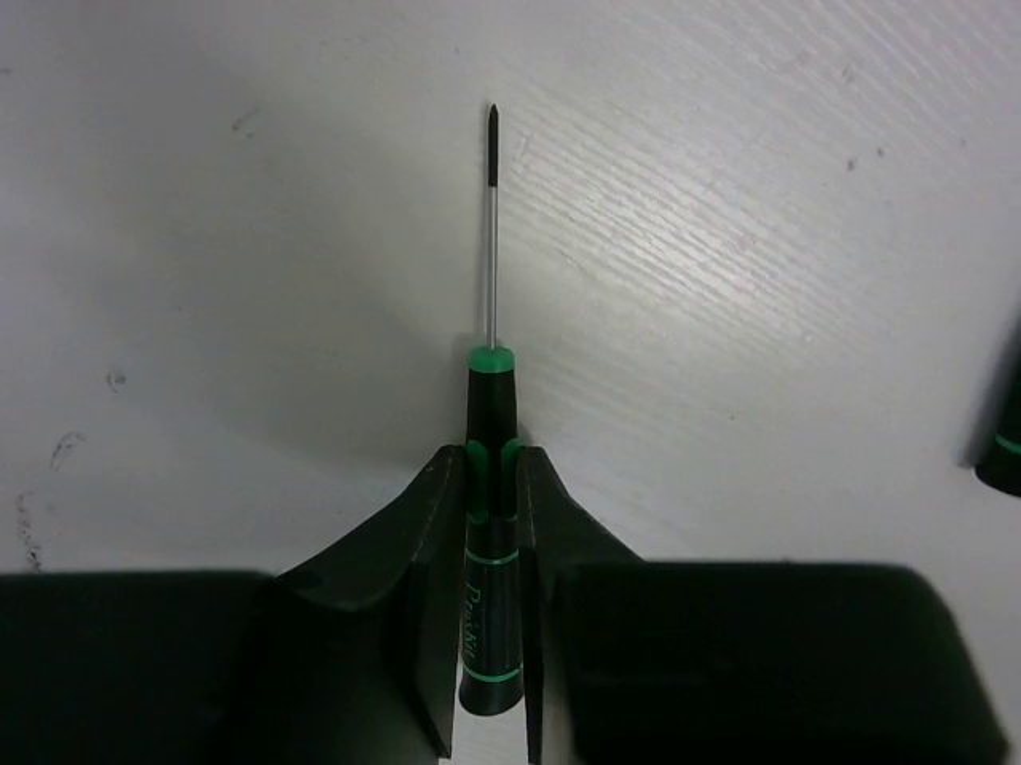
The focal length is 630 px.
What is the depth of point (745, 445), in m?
0.16
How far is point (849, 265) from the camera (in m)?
0.14
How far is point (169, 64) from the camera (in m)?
0.11
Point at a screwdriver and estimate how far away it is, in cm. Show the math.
Location: (490, 630)
Opposite edges: (491, 105), (491, 714)
Size in pixels = 714 − 105 = 609 px
Physical size ≈ 14.5 cm
Distance = focal length × physical size ÷ size in pixels = 630 × 14.5 ÷ 609 = 15.0 cm
